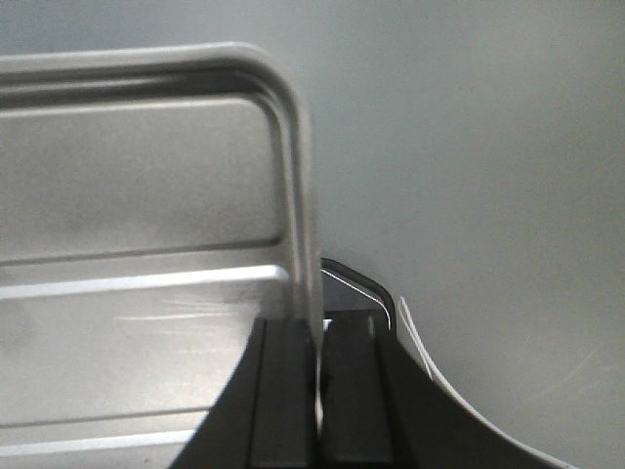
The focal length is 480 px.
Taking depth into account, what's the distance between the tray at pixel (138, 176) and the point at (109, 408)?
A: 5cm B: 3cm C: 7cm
C
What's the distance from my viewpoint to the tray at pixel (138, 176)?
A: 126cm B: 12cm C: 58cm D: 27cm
B
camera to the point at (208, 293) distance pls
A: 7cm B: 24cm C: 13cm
C
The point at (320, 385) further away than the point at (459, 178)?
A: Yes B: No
B
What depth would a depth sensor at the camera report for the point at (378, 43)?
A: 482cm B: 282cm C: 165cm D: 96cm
D
